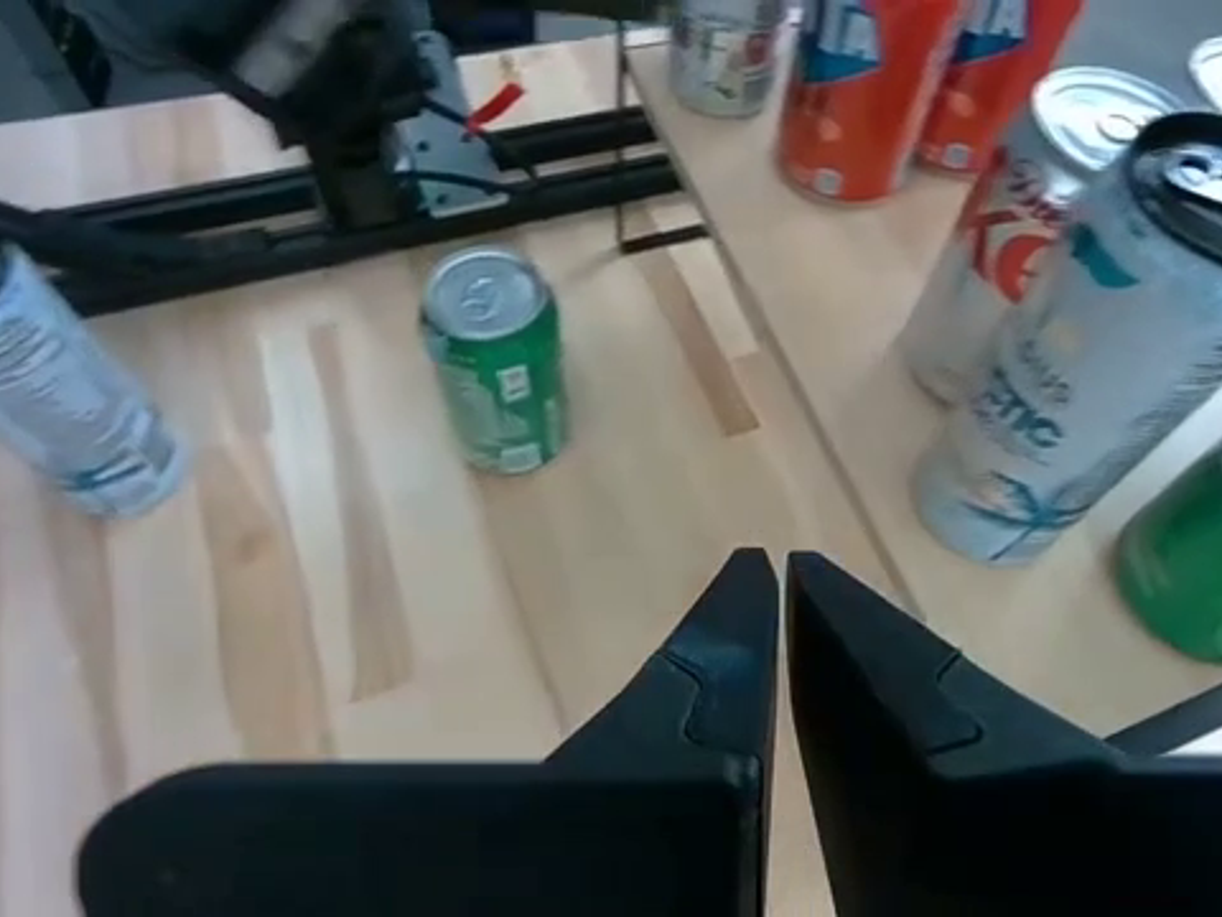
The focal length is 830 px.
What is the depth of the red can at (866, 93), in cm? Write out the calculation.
True span: about 5.8 cm
Edges: (789, 77), (924, 106)
Span in the image = sqrt((924 - 789)^2 + (106 - 77)^2) = 138 px
Depth = focal length * true span / span in the image = 830 * 5.8 / 138 = 34.9 cm
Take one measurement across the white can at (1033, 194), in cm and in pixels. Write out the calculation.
True span: about 12.7 cm
Edges: (906, 365), (1124, 73)
Span in the image = sqrt((1124 - 906)^2 + (365 - 73)^2) = 364 px
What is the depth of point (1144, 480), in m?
0.33
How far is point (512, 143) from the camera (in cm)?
57.0
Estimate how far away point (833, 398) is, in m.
0.34
